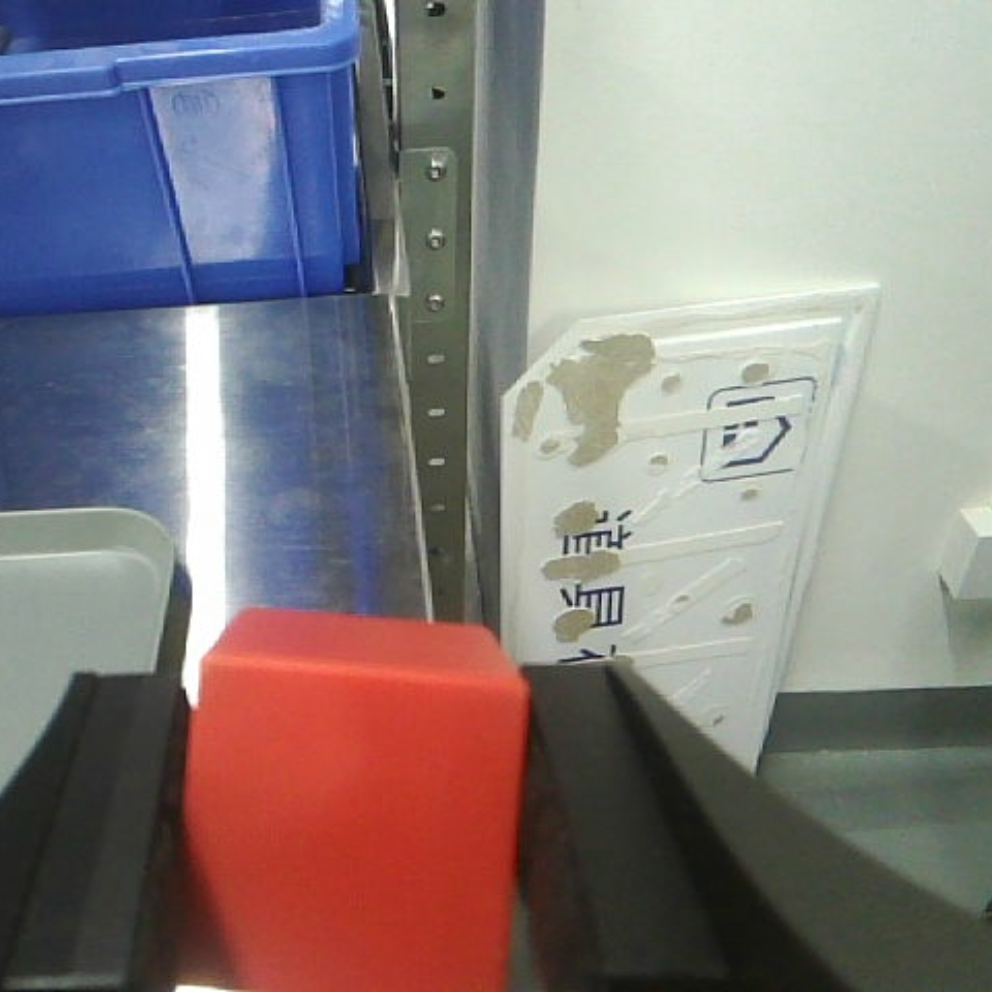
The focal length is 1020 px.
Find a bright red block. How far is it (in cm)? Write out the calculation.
Location: (352, 796)
Endpoints: (182, 793), (520, 819)
Size in the image = sqrt((520 - 182)**2 + (819 - 793)**2) = 339 px
Physical size ~ 3.2 cm
Depth = focal length * physical size / size in the image = 1020 * 3.2 / 339 = 9.6 cm
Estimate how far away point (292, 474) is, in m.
0.483
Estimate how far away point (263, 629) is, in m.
0.106
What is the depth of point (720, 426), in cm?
89.2
